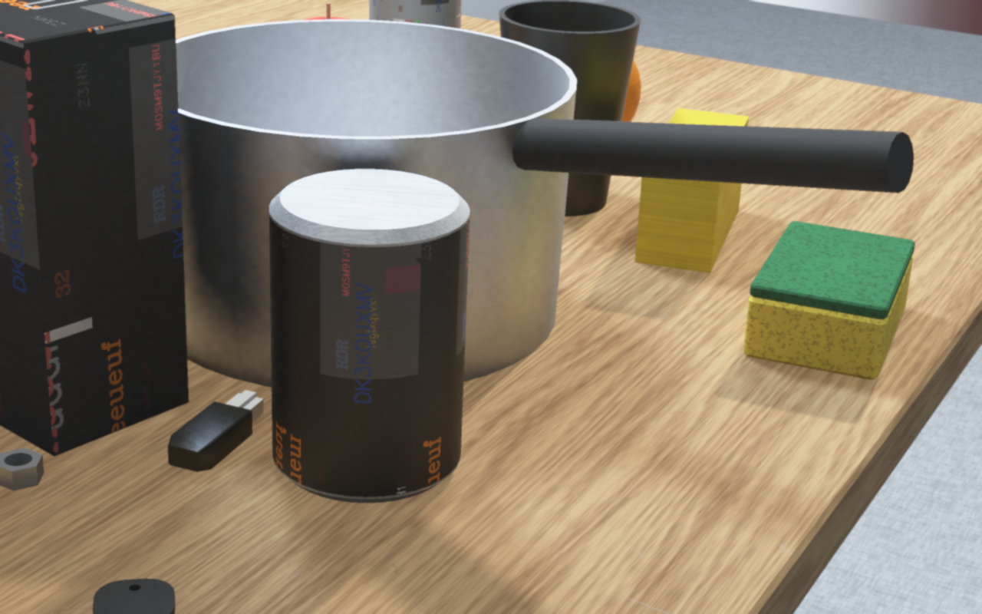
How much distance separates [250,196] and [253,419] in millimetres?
91

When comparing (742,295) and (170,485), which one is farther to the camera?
(742,295)

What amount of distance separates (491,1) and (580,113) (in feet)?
13.32

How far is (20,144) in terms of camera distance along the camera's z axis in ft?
1.94

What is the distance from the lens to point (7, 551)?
57.6 centimetres

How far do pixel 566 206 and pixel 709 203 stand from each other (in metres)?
0.10

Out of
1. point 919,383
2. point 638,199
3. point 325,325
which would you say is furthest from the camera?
point 638,199

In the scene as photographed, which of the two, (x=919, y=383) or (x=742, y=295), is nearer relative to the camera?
(x=919, y=383)

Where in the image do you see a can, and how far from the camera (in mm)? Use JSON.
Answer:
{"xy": [367, 333], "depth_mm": 584}

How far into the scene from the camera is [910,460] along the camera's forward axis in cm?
247.1

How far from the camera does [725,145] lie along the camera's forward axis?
0.62 m

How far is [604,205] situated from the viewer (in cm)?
92.9

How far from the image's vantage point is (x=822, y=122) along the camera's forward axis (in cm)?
110.5

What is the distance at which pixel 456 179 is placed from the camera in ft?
2.20

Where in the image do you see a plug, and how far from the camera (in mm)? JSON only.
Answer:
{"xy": [214, 433], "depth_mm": 638}

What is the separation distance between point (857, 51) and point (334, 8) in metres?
3.67

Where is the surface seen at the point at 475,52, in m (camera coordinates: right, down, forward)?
(-0.008, -0.128, 0.821)

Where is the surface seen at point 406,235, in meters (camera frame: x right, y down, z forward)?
(-0.030, -0.025, 0.575)

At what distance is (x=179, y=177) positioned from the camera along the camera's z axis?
0.65 m
